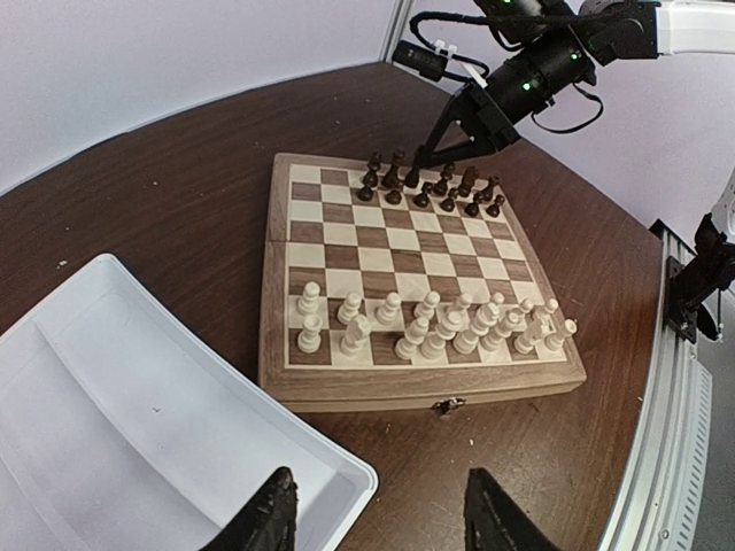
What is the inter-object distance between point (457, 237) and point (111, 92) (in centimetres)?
48.2

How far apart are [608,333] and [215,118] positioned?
585mm

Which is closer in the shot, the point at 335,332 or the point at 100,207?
the point at 335,332

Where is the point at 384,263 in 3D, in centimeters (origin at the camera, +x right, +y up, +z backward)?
(0.6, 2.1, -34.5)

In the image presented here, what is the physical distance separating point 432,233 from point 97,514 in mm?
377

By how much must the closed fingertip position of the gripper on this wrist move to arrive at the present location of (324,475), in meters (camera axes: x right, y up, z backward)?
(-0.037, -0.075, -0.147)

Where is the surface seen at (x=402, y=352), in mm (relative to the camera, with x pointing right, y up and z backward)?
(18, -49, -285)

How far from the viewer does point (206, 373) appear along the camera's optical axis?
26.3 centimetres

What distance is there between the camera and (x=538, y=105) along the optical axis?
32.8cm

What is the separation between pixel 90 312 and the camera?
260 mm

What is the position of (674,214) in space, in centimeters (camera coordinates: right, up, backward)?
(60.6, 14.8, -62.2)

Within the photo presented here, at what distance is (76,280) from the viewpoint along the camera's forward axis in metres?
0.24

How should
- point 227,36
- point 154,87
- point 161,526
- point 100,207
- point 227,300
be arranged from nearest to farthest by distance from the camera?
1. point 161,526
2. point 227,300
3. point 100,207
4. point 154,87
5. point 227,36

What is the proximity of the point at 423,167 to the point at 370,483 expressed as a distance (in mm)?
313

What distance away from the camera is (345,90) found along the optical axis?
0.62 m

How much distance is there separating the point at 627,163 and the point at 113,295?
0.84 meters

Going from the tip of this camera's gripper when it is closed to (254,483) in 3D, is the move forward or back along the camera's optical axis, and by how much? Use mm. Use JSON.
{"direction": "forward", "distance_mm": 131}

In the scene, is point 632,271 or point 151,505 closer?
point 151,505

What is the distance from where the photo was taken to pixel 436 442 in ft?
0.91

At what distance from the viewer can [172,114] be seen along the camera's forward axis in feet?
1.53

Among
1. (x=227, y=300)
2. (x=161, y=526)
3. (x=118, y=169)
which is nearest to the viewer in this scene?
(x=161, y=526)

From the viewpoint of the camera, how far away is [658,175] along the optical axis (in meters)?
0.60

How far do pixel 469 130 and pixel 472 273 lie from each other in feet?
0.46

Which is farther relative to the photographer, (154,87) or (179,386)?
(154,87)

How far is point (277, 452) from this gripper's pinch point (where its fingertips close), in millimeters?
175

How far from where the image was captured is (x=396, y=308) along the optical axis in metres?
0.30

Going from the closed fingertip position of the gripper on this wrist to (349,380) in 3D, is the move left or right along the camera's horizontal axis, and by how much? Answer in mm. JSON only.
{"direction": "left", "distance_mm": 21}
